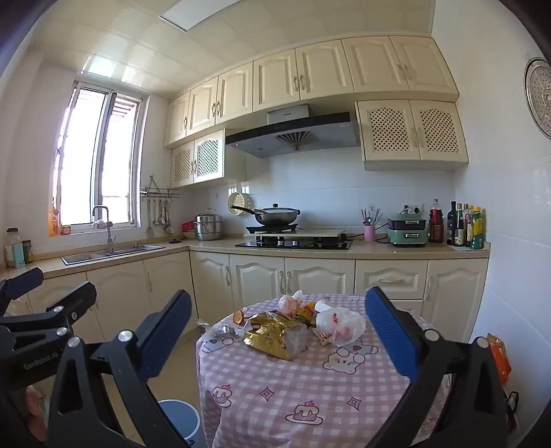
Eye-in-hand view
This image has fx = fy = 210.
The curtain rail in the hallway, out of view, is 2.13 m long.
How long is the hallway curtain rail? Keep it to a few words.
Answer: 2.13 m
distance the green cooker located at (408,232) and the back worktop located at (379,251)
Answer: approximately 0.7 ft
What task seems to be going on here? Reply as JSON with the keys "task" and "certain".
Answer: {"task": "unclear; the gripper is open in a kitchen, facing a table with bags on it", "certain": false}
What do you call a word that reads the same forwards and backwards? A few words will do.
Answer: A palindrome
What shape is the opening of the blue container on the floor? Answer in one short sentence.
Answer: Its opening is round.
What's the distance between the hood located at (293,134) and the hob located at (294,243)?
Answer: approximately 2.4 ft
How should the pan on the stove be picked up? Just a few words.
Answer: By its long handle, keeping it level
